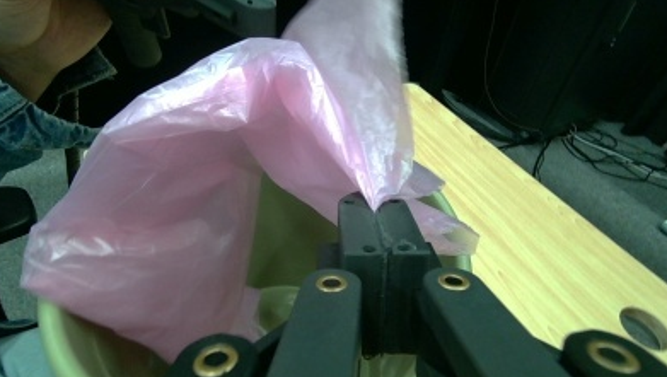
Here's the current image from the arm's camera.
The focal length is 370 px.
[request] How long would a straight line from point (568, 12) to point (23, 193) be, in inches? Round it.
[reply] 64 in
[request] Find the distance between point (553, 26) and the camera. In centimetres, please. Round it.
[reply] 136 cm
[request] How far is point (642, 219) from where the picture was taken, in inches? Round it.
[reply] 58 in
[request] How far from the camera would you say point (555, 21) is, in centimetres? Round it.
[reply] 135 cm
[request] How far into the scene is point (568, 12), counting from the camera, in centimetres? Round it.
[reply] 131 cm
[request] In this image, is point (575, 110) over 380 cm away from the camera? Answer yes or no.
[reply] No
